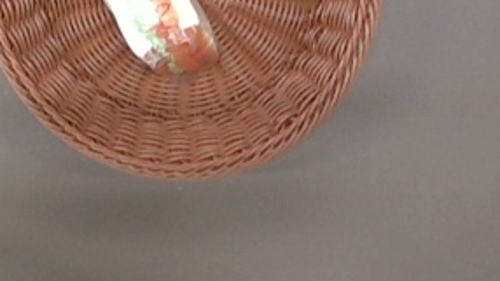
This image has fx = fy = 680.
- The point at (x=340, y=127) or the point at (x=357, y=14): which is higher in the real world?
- the point at (x=357, y=14)
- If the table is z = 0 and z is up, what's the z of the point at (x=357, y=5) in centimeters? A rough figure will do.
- 5 cm
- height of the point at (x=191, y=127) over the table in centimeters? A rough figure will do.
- 2 cm
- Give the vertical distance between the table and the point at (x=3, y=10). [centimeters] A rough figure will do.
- 5 cm
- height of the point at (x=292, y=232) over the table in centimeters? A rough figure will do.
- 0 cm
